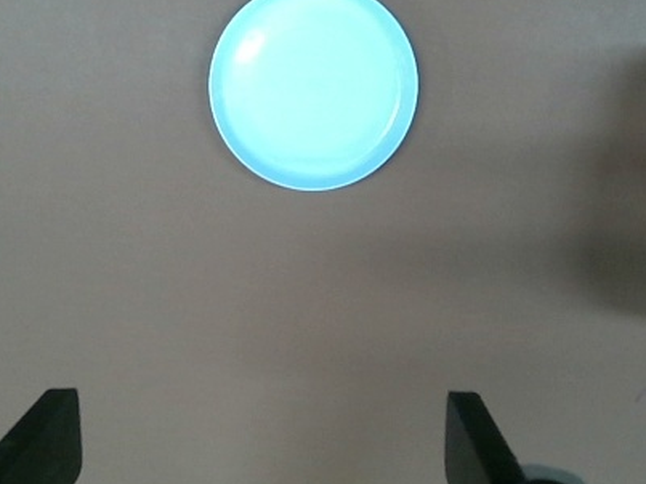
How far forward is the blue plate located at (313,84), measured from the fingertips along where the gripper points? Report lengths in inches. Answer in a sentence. The approach-axis offset between the TCP and the blue plate located at (313,84) is 16 in.
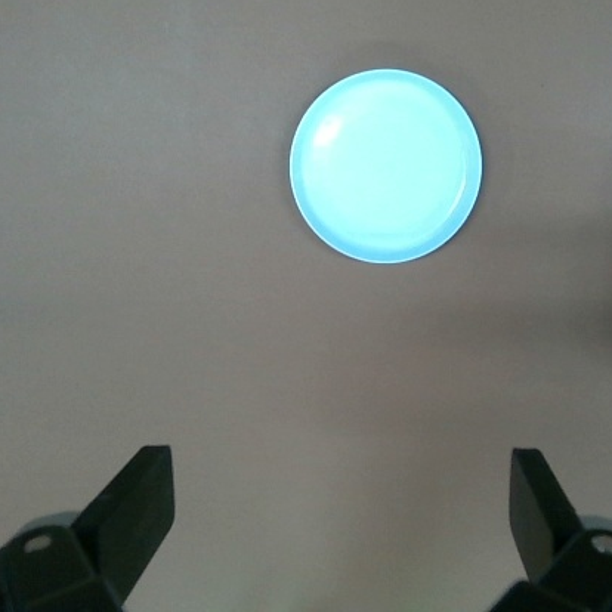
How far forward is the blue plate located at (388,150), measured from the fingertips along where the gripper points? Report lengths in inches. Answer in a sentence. The approach-axis offset between the TCP and the blue plate located at (388,150) is 16 in.
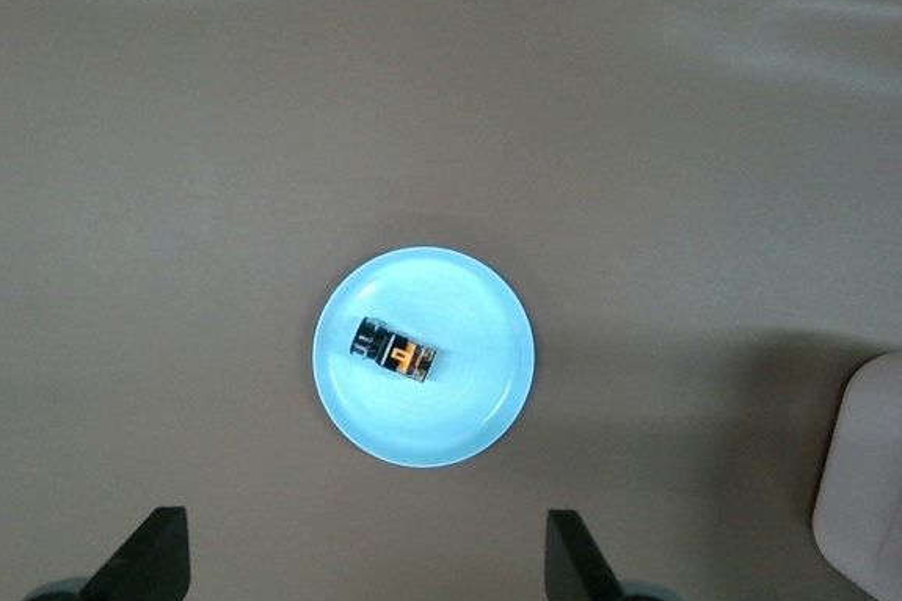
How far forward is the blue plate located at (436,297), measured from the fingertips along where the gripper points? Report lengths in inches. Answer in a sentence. The approach-axis offset between the TCP and the blue plate located at (436,297) is 14 in.
